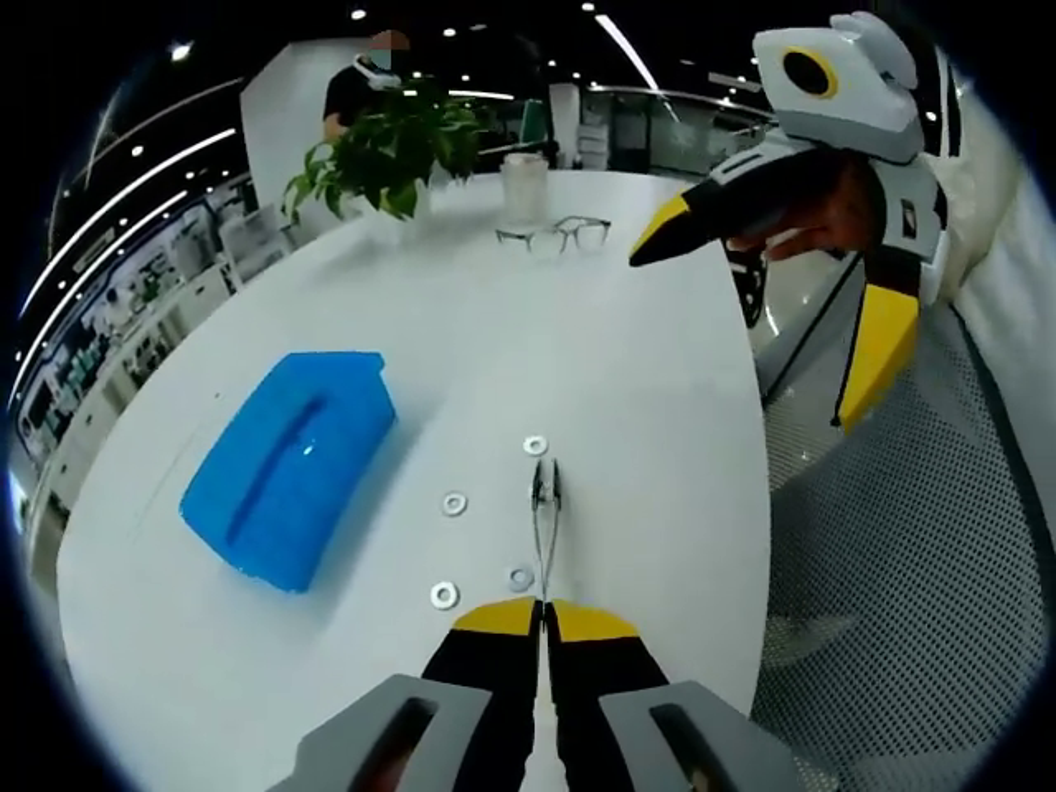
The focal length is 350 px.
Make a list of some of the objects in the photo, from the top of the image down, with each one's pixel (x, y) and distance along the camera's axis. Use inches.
1. eyeglasses: [588, 233]; 20.3 in
2. metal washer: [535, 446]; 8.9 in
3. blue plastic box: [269, 497]; 7.8 in
4. metal washer: [454, 504]; 7.9 in
5. metal washer: [520, 578]; 6.7 in
6. metal washer: [444, 594]; 6.4 in

